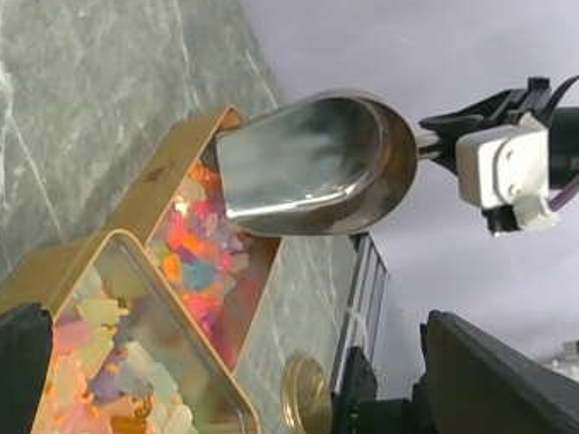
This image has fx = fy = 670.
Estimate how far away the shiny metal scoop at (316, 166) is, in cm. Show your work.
True size ≈ 15.0 cm
Edge pixels: (223, 183), (415, 149)
Size in the image = sqrt((415 - 223)^2 + (183 - 149)^2) = 195 px
Depth = focal length * true size / size in the image = 670 * 15.0 / 195 = 51.5 cm
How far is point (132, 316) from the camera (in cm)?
40.9
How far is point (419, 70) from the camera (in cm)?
75.0
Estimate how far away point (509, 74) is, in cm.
73.1
